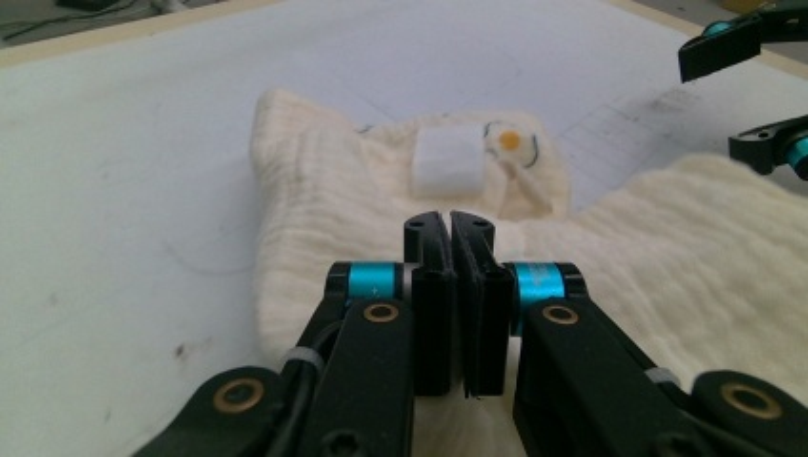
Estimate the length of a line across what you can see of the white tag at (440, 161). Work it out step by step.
Physical size: about 3.0 cm
Edges: (414, 161), (483, 161)
Size in the image = 483 - 414 = 69 px
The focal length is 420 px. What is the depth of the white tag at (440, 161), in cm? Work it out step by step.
Distance from the camera = focal length * physical size / size in the image = 420 * 3.0 / 69 = 18.3 cm
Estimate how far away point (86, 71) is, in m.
0.262
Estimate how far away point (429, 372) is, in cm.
8.0
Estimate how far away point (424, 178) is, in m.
0.170
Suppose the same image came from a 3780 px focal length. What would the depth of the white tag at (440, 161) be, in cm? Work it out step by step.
Distance from the camera = focal length * physical size / size in the image = 3780 * 3.0 / 69 = 164.3 cm
